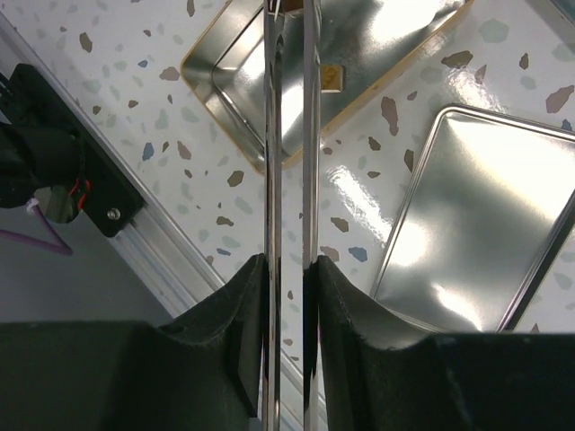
<question>What's the distance from my viewpoint to the spot at <504, 141>?
1. 26.2 centimeters 2. 13.6 centimeters</question>
<answer>1</answer>
<question>Can you measure the spot at <199, 229> to the spot at <286, 147>?
1. 9.3 centimeters 2. 13.3 centimeters</question>
<answer>2</answer>
<question>Estimate the real-world distance between the spot at <442, 314> and the spot at <344, 36>.
1. 25.0 centimeters 2. 16.5 centimeters</question>
<answer>1</answer>
